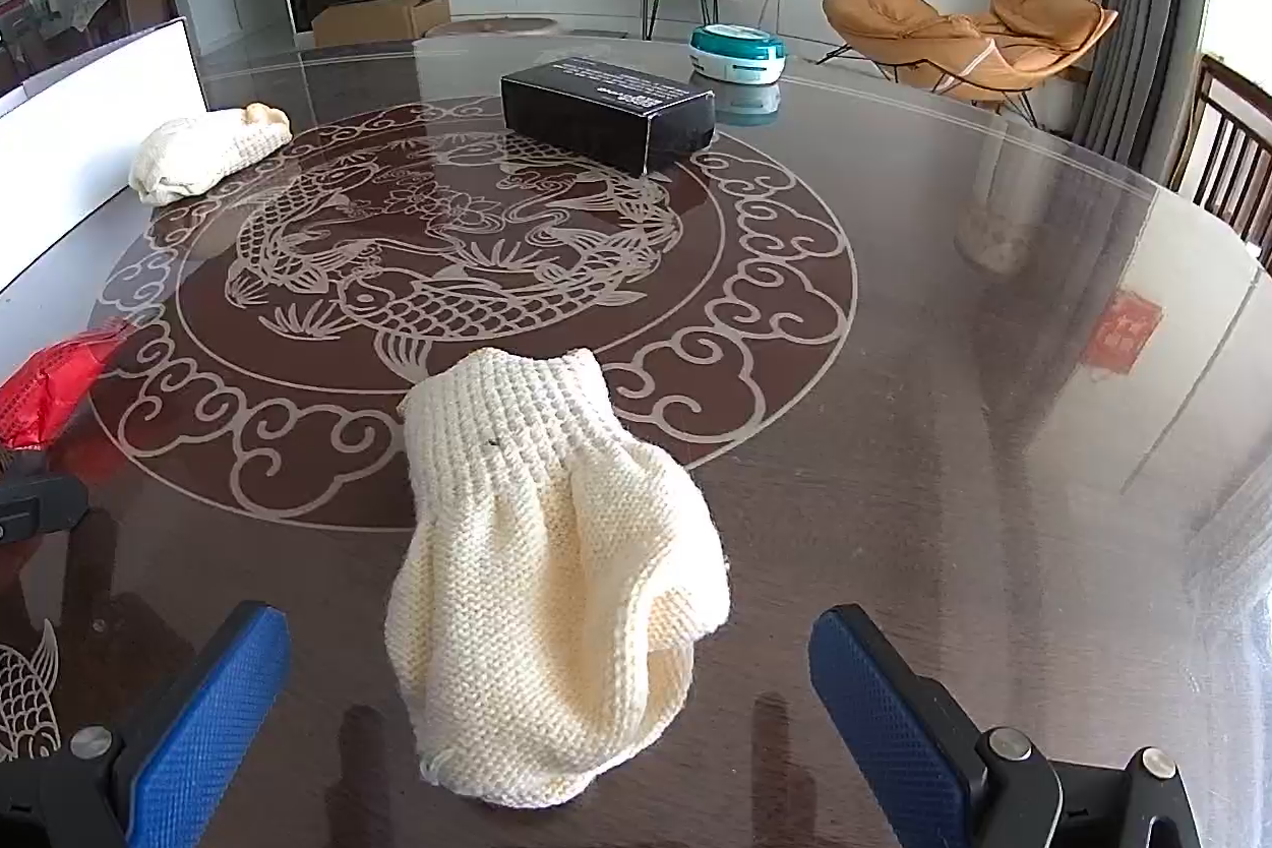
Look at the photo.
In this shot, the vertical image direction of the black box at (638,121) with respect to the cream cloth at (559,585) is up.
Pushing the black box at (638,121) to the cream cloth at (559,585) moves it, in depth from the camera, closer
